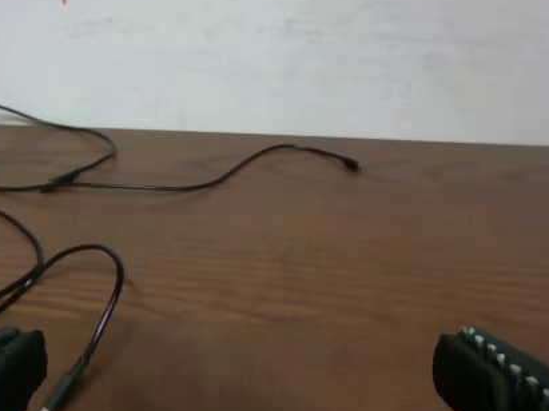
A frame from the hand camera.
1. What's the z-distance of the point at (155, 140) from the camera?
22.7 in
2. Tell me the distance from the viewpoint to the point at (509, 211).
19.8 in
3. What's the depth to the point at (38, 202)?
16.9 in
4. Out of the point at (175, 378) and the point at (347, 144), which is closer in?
The point at (175, 378)
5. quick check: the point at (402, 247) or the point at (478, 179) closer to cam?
The point at (402, 247)
